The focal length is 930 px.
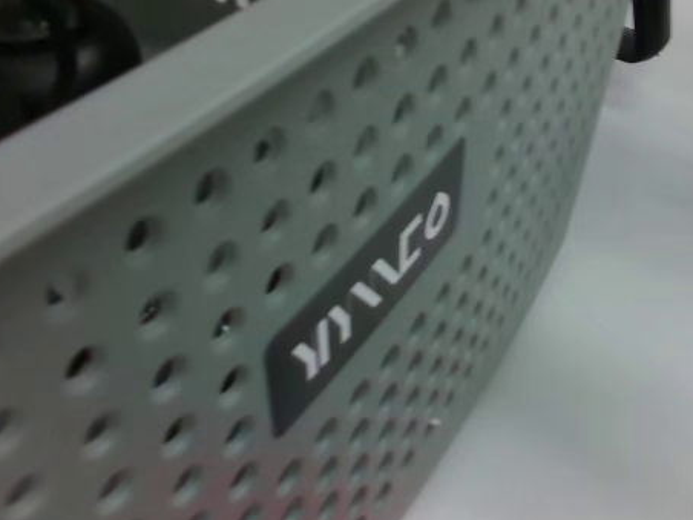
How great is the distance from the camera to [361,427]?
0.551 ft

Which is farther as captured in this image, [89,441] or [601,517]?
[601,517]

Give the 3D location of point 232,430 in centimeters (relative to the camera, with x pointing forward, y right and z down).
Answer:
(13.2, -1.6, 2.4)

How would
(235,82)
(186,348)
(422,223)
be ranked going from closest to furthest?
1. (235,82)
2. (186,348)
3. (422,223)

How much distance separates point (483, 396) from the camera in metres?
0.26

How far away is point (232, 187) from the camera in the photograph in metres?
0.11

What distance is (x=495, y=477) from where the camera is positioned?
24.1 centimetres

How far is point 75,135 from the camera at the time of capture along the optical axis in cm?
8.1

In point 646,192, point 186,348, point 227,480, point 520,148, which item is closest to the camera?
point 186,348

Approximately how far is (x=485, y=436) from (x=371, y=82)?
0.15 metres

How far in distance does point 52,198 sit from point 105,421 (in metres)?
0.04

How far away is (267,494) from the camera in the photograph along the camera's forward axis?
14.5 centimetres

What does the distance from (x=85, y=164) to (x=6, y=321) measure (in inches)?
0.71

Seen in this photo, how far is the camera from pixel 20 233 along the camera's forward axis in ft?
0.24

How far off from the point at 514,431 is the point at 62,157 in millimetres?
195

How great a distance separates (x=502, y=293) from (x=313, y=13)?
0.14m

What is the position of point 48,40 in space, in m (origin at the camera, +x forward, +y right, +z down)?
(0.310, -0.096, -0.071)

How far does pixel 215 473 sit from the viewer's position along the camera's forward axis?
0.13 metres

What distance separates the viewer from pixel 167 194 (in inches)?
3.86

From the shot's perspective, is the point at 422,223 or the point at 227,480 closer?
the point at 227,480

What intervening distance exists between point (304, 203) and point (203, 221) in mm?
20

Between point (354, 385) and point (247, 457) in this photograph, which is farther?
point (354, 385)

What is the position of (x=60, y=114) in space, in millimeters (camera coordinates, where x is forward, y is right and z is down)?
(84, -25, -13)
